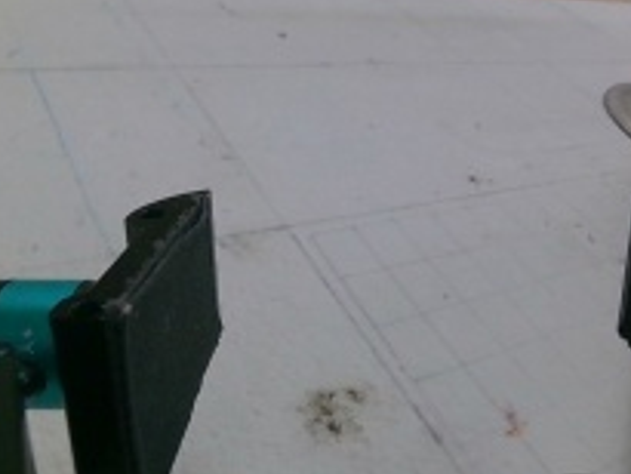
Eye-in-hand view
1. I need to know if the spot at column 417, row 176 is closer than 100 mm to the camera.
A) Yes B) No
B) No
2. Which is the more faraway one, the spot at column 133, row 343 or the spot at column 272, row 293?
A) the spot at column 272, row 293 B) the spot at column 133, row 343
A) the spot at column 272, row 293
3. How far off is the spot at column 610, row 370 from whoever took this picture?
A) 229 mm B) 465 mm
A) 229 mm
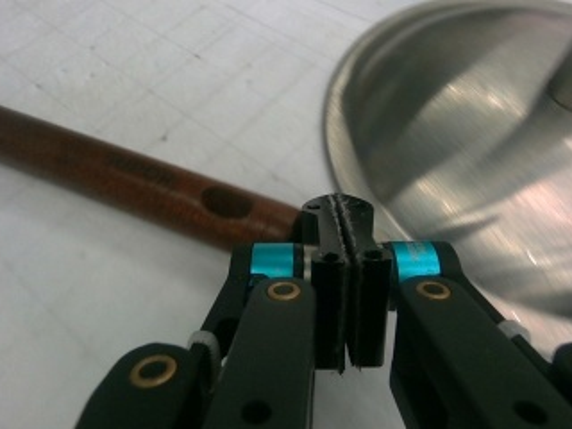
4. I need to know if the spot at column 159, row 204 is closer than 40 mm to the camera.
A) No B) Yes
A) No
5. How far off is the steel dish at column 494, row 161 from whoever took this picture?
A) 80 mm B) 173 mm C) 118 mm D) 54 mm
C) 118 mm
